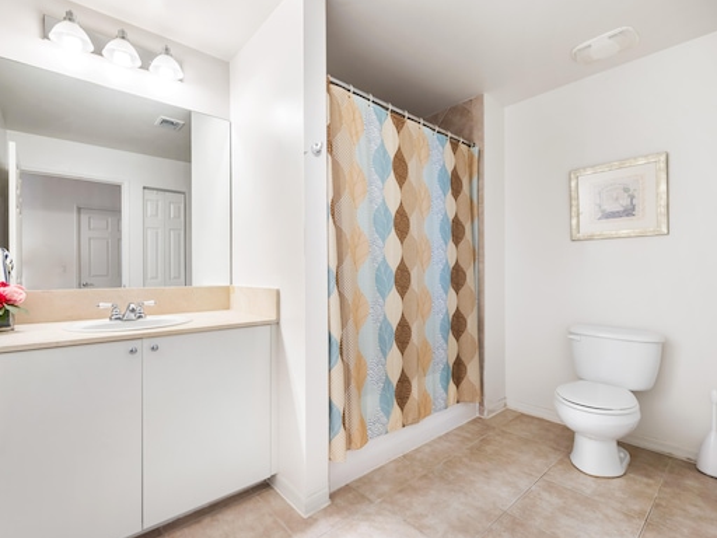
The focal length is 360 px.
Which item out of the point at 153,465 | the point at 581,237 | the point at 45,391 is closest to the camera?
the point at 45,391

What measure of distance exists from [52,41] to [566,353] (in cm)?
340

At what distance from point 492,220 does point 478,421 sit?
4.76 ft

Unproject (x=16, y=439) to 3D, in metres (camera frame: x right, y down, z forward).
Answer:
(-1.09, 0.54, 1.04)

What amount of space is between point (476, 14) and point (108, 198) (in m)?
2.09

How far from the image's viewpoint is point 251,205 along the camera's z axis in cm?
191

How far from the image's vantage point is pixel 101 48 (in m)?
1.66

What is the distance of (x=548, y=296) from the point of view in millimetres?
2656

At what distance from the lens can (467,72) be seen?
2375mm

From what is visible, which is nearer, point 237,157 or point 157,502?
point 157,502

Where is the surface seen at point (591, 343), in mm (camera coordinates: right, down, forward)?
(1359, 442, 2217)

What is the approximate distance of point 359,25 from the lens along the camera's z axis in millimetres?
1895

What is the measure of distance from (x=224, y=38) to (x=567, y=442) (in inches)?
122

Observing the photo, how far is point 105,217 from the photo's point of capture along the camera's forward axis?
1.70m

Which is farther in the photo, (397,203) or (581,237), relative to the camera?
(581,237)

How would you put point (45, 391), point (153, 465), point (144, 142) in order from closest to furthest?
1. point (45, 391)
2. point (153, 465)
3. point (144, 142)

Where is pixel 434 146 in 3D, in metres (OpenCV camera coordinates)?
(0.48, -0.79, 2.33)

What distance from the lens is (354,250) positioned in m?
1.82

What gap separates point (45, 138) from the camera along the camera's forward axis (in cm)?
154

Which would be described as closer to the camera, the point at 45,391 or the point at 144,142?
the point at 45,391

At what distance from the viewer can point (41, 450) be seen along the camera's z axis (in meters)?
1.09

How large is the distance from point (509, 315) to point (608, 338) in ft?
2.46

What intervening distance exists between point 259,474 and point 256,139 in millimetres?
1673
